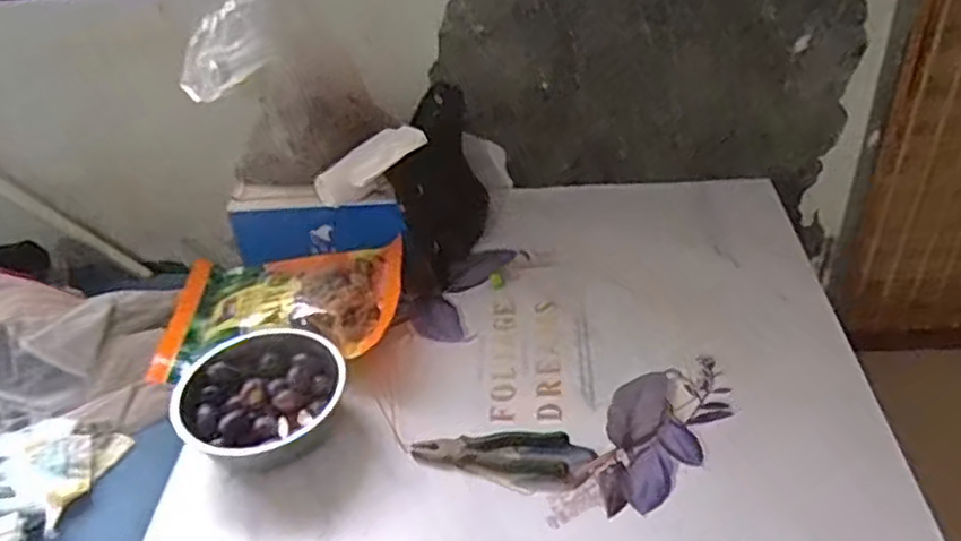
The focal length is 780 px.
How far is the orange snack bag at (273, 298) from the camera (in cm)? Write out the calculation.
Edges: (167, 322), (401, 297)
Physical size ≈ 36.2 cm
Size in pixels = √((401 - 167)² + (322 - 297)²) = 235 px
Depth = focal length · physical size / size in pixels = 780 · 36.2 / 235 = 120.2 cm
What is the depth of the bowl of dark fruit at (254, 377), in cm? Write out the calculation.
Edges: (170, 399), (341, 399)
Physical size ≈ 23.0 cm
Size in pixels = 341 - 170 = 171 px
Depth = focal length · physical size / size in pixels = 780 · 23.0 / 171 = 104.9 cm
